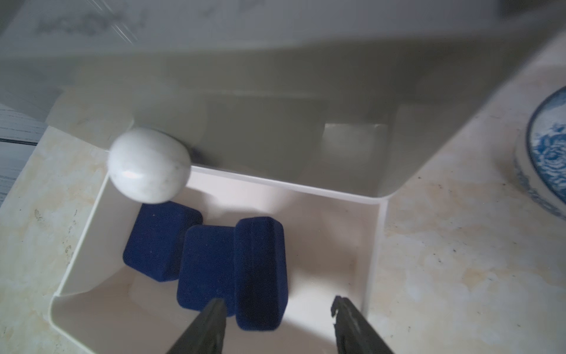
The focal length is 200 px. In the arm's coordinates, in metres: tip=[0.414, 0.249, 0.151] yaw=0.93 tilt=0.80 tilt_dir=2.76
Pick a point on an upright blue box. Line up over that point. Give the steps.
Upright blue box: pixel (260, 273)
Going straight down, the gripper lands at: (302, 282)
Error right in the picture ≈ -0.020 m
Error up in the picture ≈ 0.009 m
Picture right, in the arm's axes = (cos(yaw), sin(yaw)) = (cos(0.93), sin(0.93)) = (0.598, 0.802)
Picture up, in the arm's axes = (-sin(yaw), cos(yaw)) = (-0.802, 0.598)
Move = error right × picture right + error up × picture up = -0.020 × (0.598, 0.802) + 0.009 × (-0.802, 0.598) = (-0.019, -0.011) m
Target = tip + move = (0.414, 0.249) + (-0.019, -0.011) = (0.395, 0.238) m
Length of the move = √((-0.019)² + (-0.011)²) = 0.022 m
Already lined up (within 0.02 m)? 0.022 ≥ 0.02, so no
